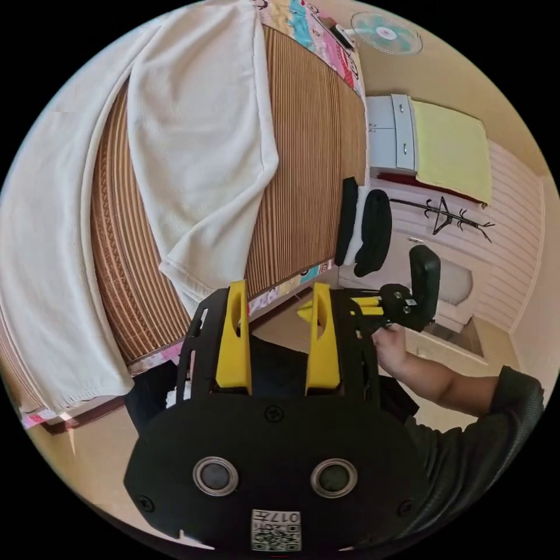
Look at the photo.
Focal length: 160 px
- Depth to point (294, 279), please. Measure in cm. Digits only.
= 65.8
- I'm trying to tell which is farther from the camera, point (251, 280) or point (282, 277).
= point (282, 277)
- What depth would a depth sensor at the camera report for point (287, 281) in cm? Digits only.
= 62.6
- Quick one: depth of point (251, 286) in cm? Digits only.
= 47.7
- I'm wondering how far point (294, 279) is from point (251, 280). Measure in cm. Digits only.
= 22.6
